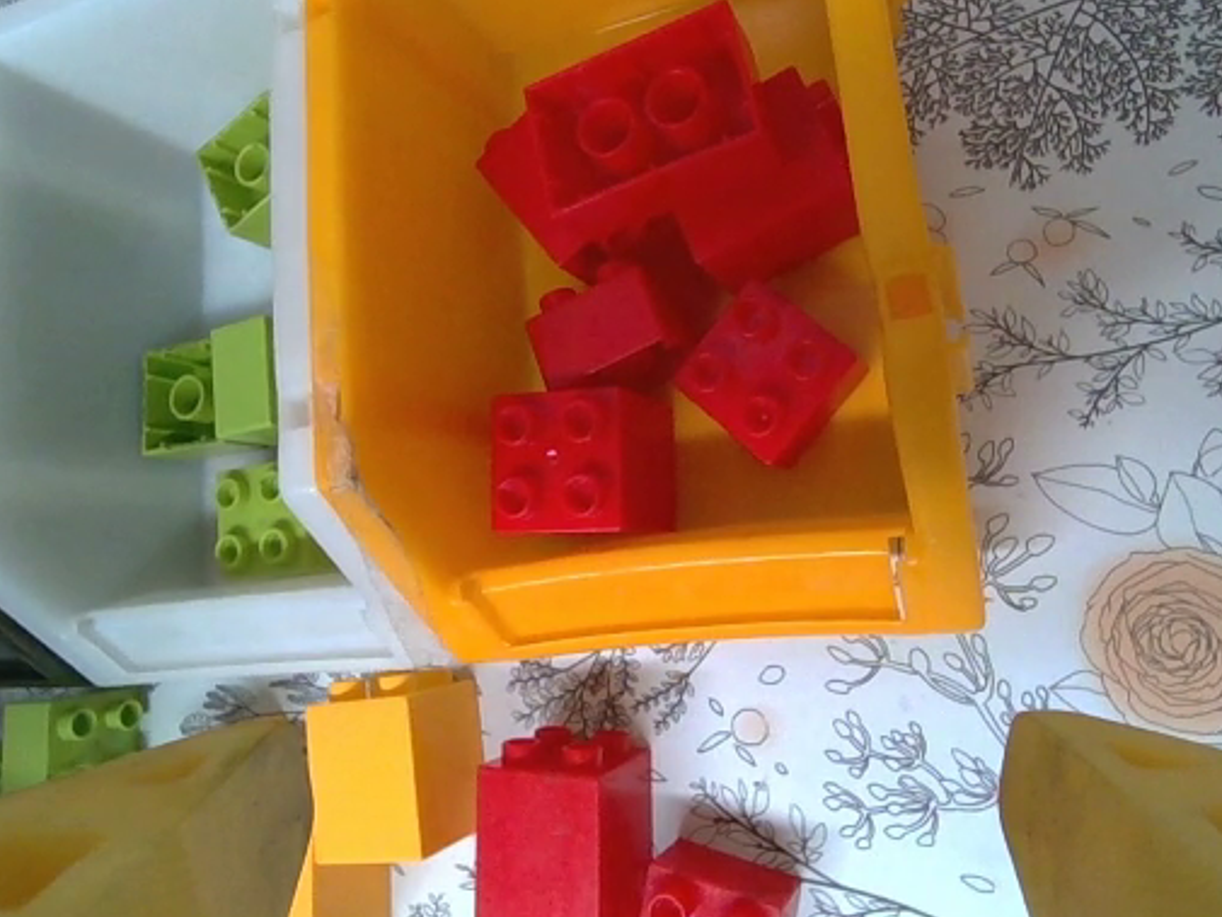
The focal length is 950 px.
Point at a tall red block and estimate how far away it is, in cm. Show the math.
Pixel: (565, 806)
Edges: (478, 841), (650, 844)
Span in the image = sqrt((650 - 478)**2 + (844 - 841)**2) = 172 px
Physical span ~ 4.1 cm
Distance = focal length * physical span / span in the image = 950 * 4.1 / 172 = 22.6 cm
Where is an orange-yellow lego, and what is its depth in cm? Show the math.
Pixel: (398, 739)
Edges: (391, 675), (400, 861)
Span in the image = sqrt((400 - 391)**2 + (861 - 675)**2) = 186 px
Physical span ~ 4.3 cm
Distance = focal length * physical span / span in the image = 950 * 4.3 / 186 = 22.0 cm
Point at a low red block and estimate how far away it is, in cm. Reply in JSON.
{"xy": [719, 910], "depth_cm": 20.5}
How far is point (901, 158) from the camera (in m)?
0.153
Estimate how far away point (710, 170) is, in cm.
19.4
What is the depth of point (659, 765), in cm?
23.4
